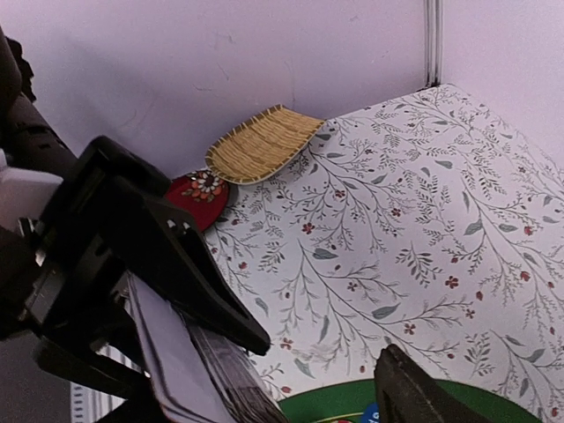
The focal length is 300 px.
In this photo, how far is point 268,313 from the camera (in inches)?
13.77

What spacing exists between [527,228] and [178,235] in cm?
43.3

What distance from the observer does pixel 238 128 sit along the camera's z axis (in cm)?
57.1

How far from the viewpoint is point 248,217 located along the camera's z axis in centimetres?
46.0

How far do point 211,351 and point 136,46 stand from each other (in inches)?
21.08

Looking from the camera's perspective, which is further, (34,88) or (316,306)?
(34,88)

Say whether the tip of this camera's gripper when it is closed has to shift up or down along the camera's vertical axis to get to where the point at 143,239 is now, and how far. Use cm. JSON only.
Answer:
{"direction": "up", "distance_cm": 4.2}

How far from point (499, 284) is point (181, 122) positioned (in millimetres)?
600

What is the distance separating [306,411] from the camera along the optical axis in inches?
10.32

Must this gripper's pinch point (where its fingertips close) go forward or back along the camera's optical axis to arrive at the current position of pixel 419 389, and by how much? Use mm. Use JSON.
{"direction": "back", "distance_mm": 32}

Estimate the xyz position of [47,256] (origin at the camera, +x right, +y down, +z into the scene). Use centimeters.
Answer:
(-8.8, 1.7, 8.7)

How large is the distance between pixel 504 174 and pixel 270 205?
385mm

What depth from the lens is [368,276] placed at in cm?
35.0

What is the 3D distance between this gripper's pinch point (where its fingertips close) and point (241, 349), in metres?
0.020

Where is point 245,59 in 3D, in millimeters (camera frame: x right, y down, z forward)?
(-72, -281, 513)

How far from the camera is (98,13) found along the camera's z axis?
0.367 metres

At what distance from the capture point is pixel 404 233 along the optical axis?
0.376 metres

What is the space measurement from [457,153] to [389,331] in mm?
321

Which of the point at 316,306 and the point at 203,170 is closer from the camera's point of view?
the point at 316,306

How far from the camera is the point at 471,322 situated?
0.906 ft

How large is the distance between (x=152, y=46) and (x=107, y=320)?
490 mm

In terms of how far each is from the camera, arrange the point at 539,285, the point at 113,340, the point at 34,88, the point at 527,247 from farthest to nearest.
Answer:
the point at 34,88 → the point at 527,247 → the point at 539,285 → the point at 113,340

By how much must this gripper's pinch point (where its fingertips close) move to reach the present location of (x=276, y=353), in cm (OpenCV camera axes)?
(-1.0, 11.1, 22.1)

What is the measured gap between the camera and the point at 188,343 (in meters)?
0.082

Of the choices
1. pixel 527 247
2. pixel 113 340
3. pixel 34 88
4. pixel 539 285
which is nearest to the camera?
pixel 113 340

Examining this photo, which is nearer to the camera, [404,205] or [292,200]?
[404,205]

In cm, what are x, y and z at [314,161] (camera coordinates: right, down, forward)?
(5.2, -8.1, 50.5)
